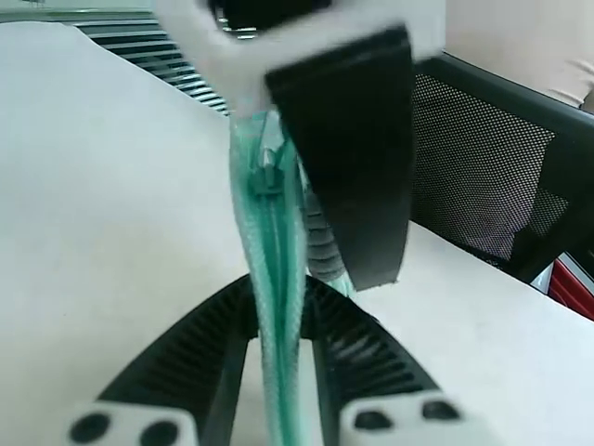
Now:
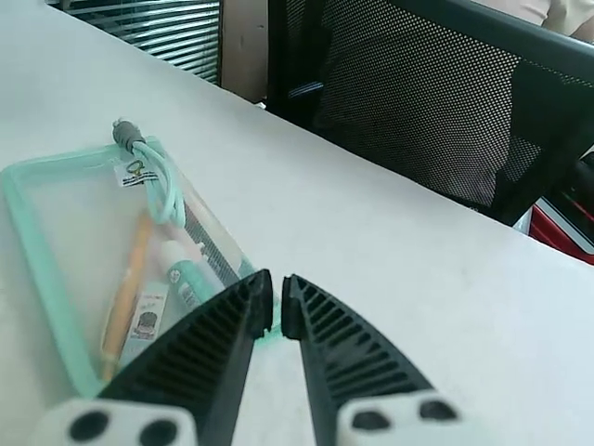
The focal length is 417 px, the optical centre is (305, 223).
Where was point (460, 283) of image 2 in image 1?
[474, 337]
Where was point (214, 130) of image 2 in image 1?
hidden
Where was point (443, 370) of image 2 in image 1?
hidden
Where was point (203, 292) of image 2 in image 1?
hidden
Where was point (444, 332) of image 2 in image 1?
[454, 383]
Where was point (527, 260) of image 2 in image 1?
[542, 320]
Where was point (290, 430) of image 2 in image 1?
out of view
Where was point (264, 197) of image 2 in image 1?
hidden
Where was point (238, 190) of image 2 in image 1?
hidden
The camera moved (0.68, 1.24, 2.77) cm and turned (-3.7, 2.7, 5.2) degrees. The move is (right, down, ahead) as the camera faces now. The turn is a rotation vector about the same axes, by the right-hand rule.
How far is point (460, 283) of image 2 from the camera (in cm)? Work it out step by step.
In image 1: (474, 337)
Lens distortion: small
Without the rotation = (474, 337) rotated by (3.7, -2.7, -5.2) degrees = (457, 292)
Disparity in y = 292 - 283 = 9 px, too small to triangulate
Depth ≈ 37.5 cm
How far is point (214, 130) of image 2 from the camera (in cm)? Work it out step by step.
In image 1: hidden, so can't triangulate
Depth ≈ 45.7 cm
